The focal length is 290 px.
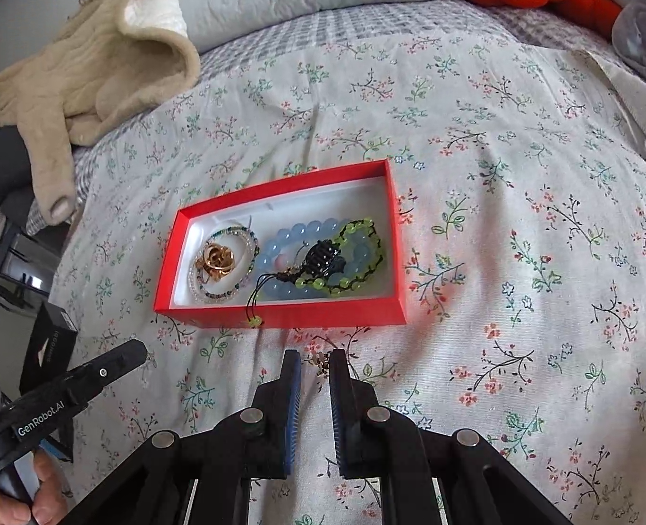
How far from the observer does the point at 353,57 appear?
1.054ft

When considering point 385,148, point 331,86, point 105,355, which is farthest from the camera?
point 331,86

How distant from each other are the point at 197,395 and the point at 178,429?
1.55 inches

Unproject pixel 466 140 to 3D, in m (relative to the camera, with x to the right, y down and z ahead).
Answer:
(0.135, -0.118, 0.234)

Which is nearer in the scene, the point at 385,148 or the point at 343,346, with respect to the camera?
the point at 343,346

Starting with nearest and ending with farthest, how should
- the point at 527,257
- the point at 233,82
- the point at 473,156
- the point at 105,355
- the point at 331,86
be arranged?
the point at 105,355 → the point at 527,257 → the point at 473,156 → the point at 331,86 → the point at 233,82

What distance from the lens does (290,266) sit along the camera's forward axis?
7.30 inches

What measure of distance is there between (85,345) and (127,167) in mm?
375

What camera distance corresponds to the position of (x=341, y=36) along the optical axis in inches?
13.78

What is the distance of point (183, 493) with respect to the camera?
51 mm

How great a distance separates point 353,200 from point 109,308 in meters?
0.323

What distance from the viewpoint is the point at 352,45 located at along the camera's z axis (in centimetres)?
32.3

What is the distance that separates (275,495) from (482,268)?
21.7 cm

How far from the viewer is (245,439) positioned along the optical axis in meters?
0.066

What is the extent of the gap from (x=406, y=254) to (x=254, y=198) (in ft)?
0.399

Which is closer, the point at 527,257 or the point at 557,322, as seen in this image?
the point at 557,322

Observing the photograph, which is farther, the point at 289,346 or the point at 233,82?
the point at 233,82

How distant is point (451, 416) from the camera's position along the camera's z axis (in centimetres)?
14.8

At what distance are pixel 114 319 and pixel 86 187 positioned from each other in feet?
1.748

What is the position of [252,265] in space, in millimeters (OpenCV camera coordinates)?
(-48, 2, 197)

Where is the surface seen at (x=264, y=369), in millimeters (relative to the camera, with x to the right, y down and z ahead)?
(-45, 81, 206)

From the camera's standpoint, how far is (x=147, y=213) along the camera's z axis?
0.343 metres

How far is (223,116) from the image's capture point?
38.9cm
